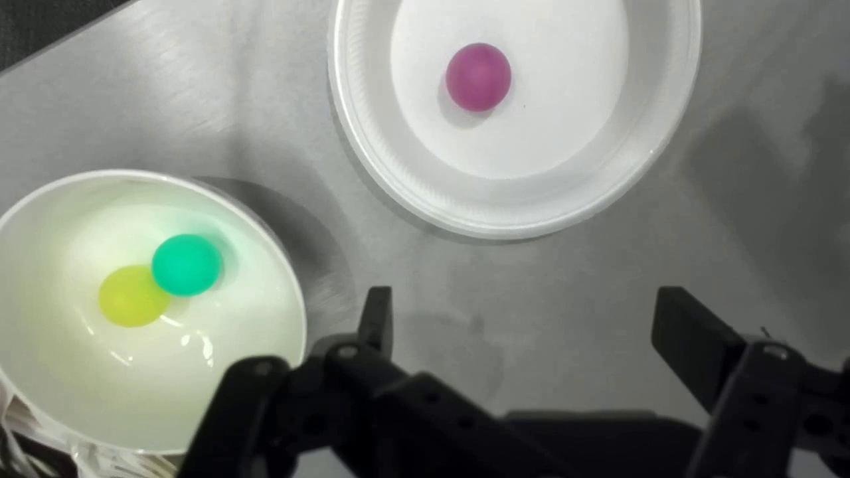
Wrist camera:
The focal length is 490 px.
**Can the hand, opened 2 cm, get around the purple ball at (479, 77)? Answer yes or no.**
no

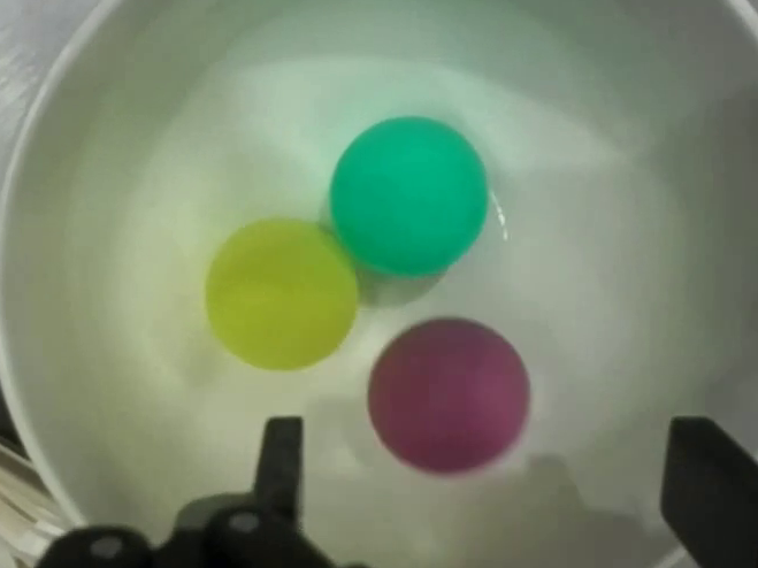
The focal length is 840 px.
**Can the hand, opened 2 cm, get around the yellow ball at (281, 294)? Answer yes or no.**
no

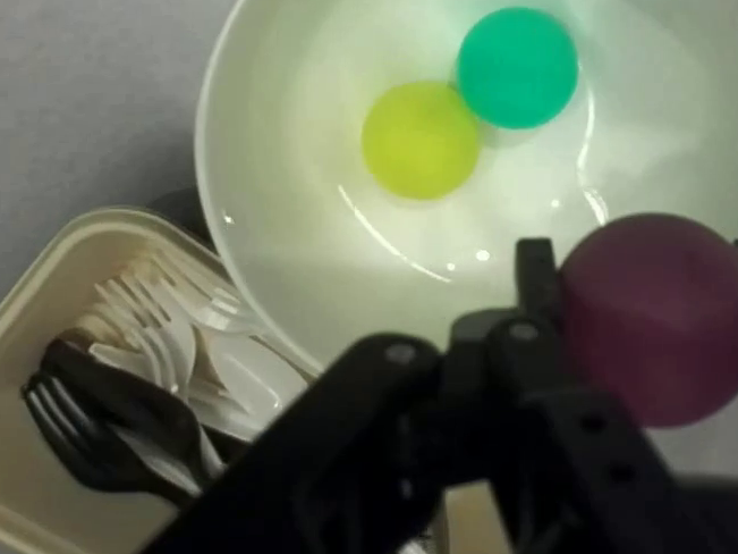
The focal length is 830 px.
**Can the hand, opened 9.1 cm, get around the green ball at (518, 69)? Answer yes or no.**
yes

